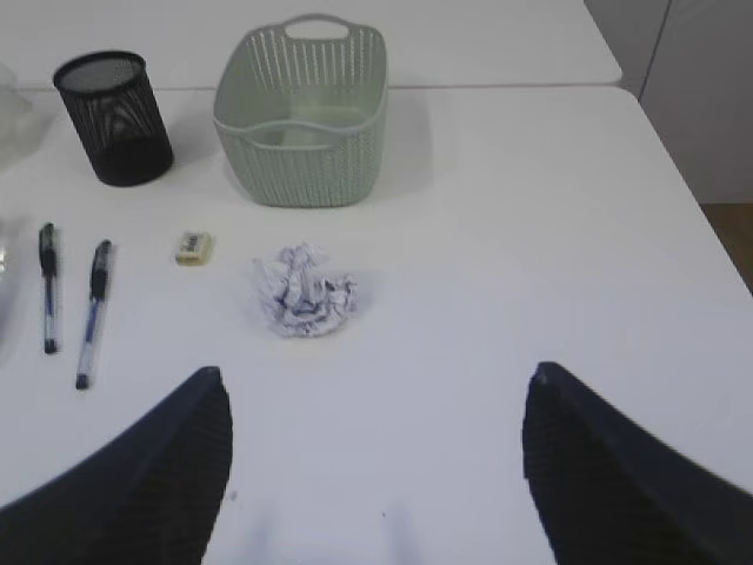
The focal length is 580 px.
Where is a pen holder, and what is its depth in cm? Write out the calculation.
Pixel: (119, 97)
Opposite edges: (93, 53), (134, 184)
Apparent size = sqrt((134 - 93)^2 + (184 - 53)^2) = 137 px
True size: about 13.1 cm
Distance from the camera = focal length * true size / apparent size = 580 * 13.1 / 137 = 55.5 cm
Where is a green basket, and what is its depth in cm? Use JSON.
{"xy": [299, 102], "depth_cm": 67.1}
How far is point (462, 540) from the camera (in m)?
0.34
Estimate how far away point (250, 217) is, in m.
0.55
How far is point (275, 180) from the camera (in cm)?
51.8
